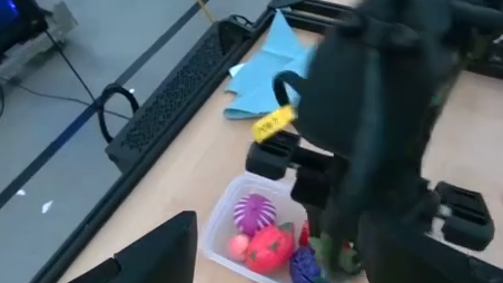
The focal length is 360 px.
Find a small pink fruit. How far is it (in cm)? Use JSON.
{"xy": [238, 243], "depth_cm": 44.2}
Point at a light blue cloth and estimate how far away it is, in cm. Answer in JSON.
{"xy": [283, 56], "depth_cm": 65.2}
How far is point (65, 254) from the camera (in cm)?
47.8
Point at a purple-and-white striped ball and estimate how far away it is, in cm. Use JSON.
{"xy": [256, 213], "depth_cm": 44.8}
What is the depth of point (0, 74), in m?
2.069
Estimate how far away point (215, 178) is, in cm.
53.5
